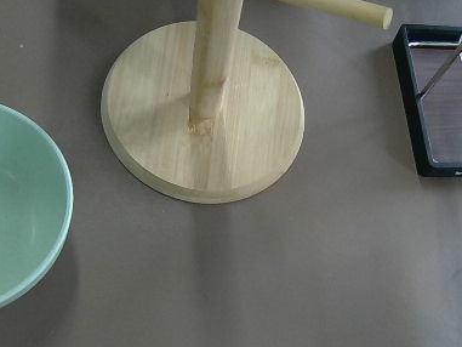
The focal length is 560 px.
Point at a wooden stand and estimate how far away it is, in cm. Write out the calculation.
Pixel: (203, 106)
Opposite edges: (166, 25), (304, 122)
Apparent span = √((304 − 166)² + (122 − 25)²) = 169 px
Physical span ≈ 12.9 cm
Distance from the camera = focal length × physical span / apparent span = 560 × 12.9 / 169 = 42.7 cm
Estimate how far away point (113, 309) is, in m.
0.360
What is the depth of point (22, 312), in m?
0.350
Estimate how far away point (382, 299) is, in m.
0.394
